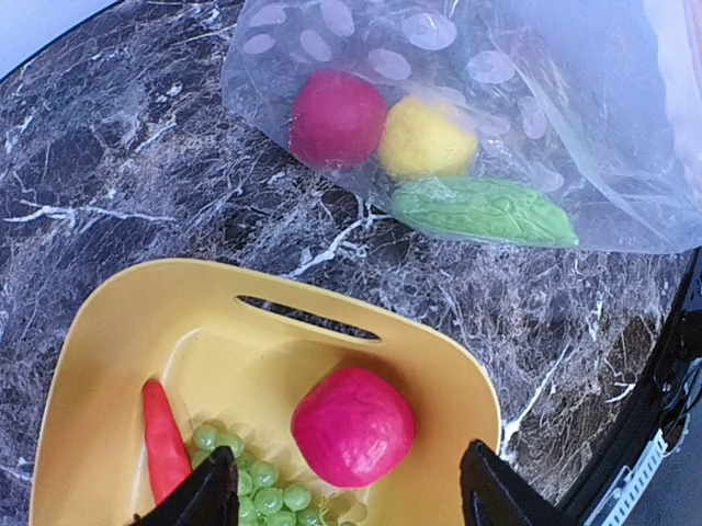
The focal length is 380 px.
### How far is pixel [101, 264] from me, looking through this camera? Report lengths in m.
Approx. 0.248 metres.

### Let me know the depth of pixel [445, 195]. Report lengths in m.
Approx. 0.225 metres.

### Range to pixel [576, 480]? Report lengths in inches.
Approx. 11.1 inches.

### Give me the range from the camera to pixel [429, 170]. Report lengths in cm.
Approx. 24.2 centimetres.

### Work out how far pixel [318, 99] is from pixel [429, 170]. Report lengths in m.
Approx. 0.089 metres.

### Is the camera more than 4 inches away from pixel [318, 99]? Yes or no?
Yes.

